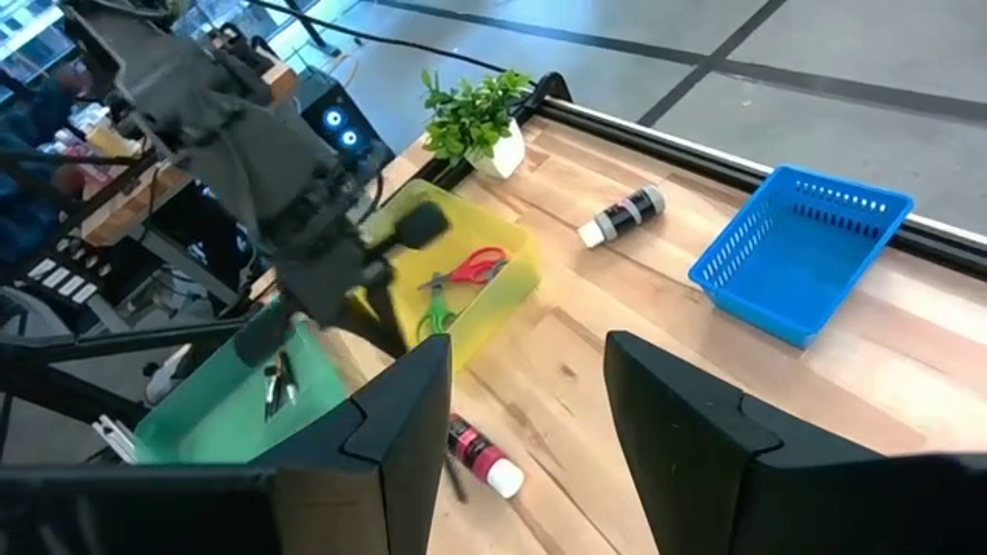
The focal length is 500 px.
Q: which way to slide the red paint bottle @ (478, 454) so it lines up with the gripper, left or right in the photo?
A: Right
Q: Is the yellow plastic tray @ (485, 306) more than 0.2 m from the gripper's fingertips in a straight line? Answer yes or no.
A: Yes
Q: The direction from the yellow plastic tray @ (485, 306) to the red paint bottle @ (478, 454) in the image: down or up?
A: Down
